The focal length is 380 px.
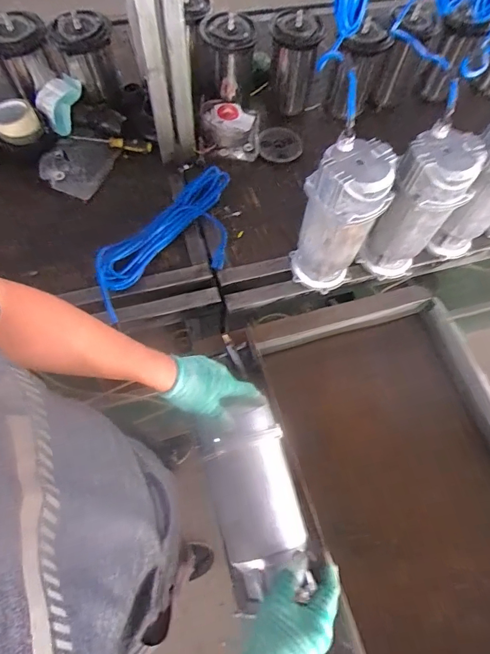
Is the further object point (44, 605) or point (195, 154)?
point (195, 154)

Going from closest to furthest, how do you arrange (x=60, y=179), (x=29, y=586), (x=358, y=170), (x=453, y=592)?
1. (x=29, y=586)
2. (x=358, y=170)
3. (x=453, y=592)
4. (x=60, y=179)

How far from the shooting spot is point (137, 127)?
1006 mm

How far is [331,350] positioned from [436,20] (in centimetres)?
86.2

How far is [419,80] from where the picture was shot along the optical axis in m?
1.142

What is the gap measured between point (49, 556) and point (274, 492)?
366mm

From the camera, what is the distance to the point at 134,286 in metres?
0.837

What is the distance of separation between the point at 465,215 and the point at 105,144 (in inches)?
34.87

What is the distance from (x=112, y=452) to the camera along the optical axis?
1.406 ft

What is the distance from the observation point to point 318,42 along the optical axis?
942 mm

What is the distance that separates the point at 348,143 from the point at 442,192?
18.2 cm

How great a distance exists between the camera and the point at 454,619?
755 mm

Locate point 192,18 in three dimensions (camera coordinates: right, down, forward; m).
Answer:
(-0.133, -0.775, 0.967)

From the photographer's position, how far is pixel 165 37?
729mm

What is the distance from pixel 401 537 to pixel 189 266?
76.9 cm

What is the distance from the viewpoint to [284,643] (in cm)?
42.8

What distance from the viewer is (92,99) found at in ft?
3.274

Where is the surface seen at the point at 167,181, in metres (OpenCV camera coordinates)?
(-0.205, -0.385, 1.016)

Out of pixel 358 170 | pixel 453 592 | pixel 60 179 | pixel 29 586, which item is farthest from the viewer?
pixel 60 179

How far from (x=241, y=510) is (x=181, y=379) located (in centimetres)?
22.4

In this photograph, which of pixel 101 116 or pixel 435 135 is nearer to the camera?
pixel 435 135

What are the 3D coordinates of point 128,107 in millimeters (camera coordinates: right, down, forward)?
(-308, -578, 1010)

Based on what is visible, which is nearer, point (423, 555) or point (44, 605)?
point (44, 605)
